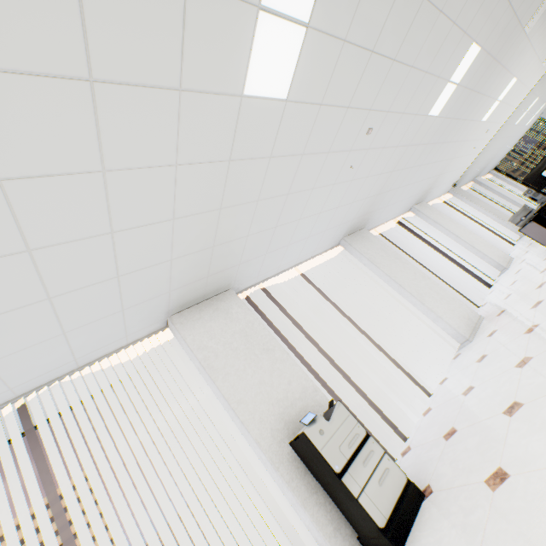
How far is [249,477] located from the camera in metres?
3.23

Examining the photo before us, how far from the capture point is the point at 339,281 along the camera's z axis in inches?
251

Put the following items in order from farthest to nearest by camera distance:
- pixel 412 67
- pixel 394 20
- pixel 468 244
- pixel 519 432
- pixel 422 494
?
pixel 468 244
pixel 412 67
pixel 394 20
pixel 422 494
pixel 519 432

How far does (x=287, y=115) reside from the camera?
248cm

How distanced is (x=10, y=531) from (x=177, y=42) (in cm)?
11806

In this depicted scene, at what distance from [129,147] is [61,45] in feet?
1.81

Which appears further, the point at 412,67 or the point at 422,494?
the point at 412,67

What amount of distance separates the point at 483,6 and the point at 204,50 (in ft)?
13.4

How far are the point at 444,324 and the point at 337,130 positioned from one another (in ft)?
13.1

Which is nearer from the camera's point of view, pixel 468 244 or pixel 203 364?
pixel 203 364

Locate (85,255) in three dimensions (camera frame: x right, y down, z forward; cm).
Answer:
(-141, -13, 206)

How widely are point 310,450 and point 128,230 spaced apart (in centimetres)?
246

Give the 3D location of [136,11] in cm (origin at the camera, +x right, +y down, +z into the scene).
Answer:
(-67, -129, 135)

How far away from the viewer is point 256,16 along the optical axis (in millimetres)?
1733

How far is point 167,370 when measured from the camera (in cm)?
388

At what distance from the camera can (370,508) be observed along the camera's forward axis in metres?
2.20

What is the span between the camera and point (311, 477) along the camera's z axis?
8.73ft

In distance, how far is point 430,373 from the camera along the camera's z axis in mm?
5242

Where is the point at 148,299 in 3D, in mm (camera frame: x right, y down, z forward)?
(-1326, 287, 2916)

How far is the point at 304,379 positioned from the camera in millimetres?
3363

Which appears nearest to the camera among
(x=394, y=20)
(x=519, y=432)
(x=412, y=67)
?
(x=519, y=432)

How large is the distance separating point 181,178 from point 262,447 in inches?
103

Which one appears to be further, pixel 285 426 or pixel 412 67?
pixel 412 67
